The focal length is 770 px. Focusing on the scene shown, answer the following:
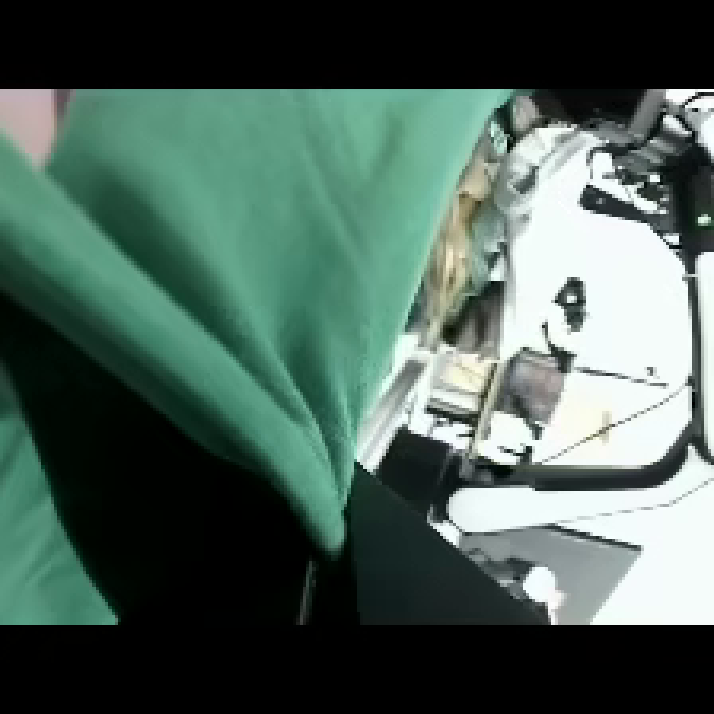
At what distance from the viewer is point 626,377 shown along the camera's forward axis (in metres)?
3.348

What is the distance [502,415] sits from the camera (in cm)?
339.7

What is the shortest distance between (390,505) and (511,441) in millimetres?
3414

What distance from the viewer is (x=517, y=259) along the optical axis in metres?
0.876

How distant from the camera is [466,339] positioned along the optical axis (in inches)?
39.96

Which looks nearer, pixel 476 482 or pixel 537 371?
pixel 476 482

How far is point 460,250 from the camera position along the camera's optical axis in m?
0.908

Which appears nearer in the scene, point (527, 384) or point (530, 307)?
point (530, 307)

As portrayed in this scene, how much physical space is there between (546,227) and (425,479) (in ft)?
1.039

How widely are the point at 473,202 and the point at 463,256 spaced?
0.079m

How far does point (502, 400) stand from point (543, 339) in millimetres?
494

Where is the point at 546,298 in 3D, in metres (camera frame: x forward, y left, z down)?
(1.014, -0.284, -0.094)

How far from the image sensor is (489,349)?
101.7 cm

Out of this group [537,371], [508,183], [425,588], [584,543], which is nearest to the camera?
[425,588]

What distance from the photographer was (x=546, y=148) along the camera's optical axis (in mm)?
847

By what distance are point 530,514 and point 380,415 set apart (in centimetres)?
19.8

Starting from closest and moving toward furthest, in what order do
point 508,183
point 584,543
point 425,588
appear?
point 425,588
point 508,183
point 584,543

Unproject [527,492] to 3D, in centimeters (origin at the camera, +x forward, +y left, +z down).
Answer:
(83.4, -21.2, 13.5)

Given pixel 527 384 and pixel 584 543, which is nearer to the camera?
pixel 584 543

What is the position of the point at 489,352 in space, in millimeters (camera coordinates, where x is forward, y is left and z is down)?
(1021, -209, -23)

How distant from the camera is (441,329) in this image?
1.023 meters

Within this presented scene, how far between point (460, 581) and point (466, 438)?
3.268 metres

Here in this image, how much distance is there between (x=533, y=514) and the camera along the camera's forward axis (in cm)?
84.4
